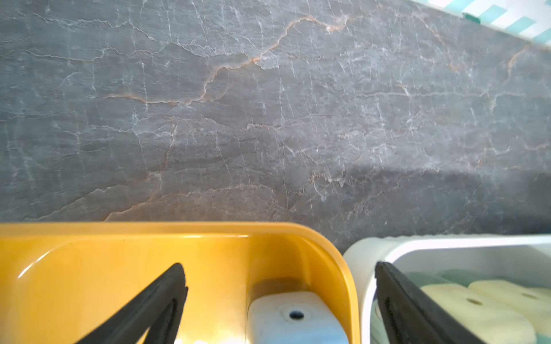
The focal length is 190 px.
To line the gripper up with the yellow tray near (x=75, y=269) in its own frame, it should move 15.0 centimetres left and 4.0 centimetres down.
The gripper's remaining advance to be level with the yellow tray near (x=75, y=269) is 3.3 centimetres.
